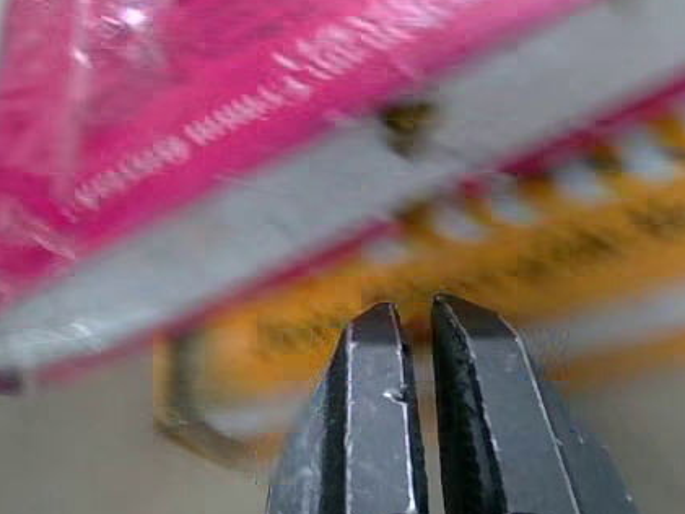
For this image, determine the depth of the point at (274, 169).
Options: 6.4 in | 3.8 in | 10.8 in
3.8 in
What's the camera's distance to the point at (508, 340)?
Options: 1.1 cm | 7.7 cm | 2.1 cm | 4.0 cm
7.7 cm
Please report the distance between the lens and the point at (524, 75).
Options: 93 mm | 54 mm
93 mm
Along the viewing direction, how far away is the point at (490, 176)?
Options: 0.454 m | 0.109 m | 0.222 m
0.109 m
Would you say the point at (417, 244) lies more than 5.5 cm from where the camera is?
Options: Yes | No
Yes
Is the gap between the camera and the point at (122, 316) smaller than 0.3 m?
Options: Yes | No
Yes
